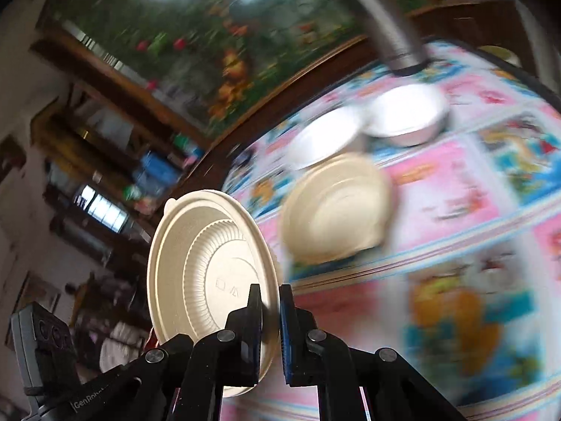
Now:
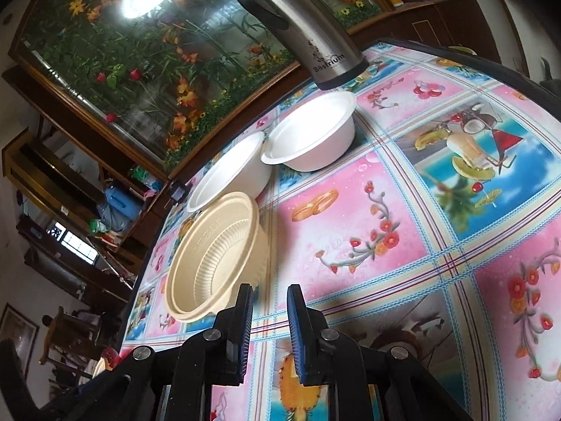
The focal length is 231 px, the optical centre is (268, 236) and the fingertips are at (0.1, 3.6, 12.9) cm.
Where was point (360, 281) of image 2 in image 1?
[461, 229]
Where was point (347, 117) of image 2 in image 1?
[442, 110]
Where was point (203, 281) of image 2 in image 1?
[311, 231]
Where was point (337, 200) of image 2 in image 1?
[435, 171]
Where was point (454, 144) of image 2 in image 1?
[514, 144]
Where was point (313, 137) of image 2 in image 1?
[415, 120]
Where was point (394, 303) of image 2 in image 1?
[485, 244]
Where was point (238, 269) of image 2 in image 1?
[380, 212]
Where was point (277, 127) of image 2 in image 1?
[373, 106]
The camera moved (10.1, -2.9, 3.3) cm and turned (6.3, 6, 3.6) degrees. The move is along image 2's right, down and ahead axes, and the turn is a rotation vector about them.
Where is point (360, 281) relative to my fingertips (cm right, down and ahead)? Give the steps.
In image 1: (461, 229)
Lens distortion: too large to triangulate
Depth ~ 14.2 cm
Right of the camera ~ 6.1 cm
Down from the camera ~ 2.9 cm
From the fingertips = (right, down, depth) - fingertips = (6.1, 2.9, 14.2) - (0.1, 3.6, 12.9) = (6.0, -0.7, 1.3) cm
Would the fingertips close on that exact spot? no
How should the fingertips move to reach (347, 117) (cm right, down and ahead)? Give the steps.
In image 1: (442, 110)
Lens distortion: too large to triangulate
Depth ~ 18.5 cm
Right of the camera ~ 7.4 cm
Down from the camera ~ -11.1 cm
From the fingertips = (right, down, depth) - fingertips = (7.4, -11.1, 18.5) - (0.1, 3.6, 12.9) = (7.3, -14.7, 5.6) cm
Would the fingertips close on that exact spot? no
